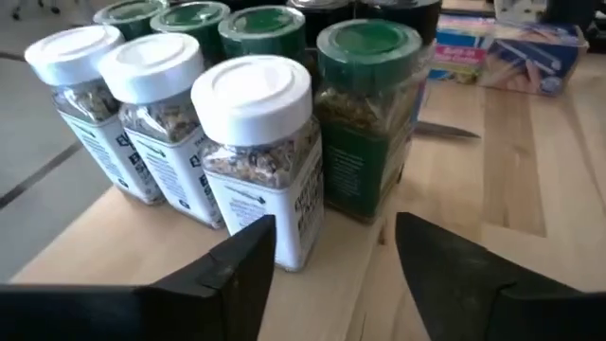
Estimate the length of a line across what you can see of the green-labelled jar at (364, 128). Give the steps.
Real span ≈ 11.0 cm
Endpoints: (360, 219), (370, 20)
Apparent span = √((370 − 360)² + (219 − 20)²) = 199 px
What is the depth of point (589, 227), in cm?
22.9
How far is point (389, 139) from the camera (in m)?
0.14
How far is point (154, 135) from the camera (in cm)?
14.9
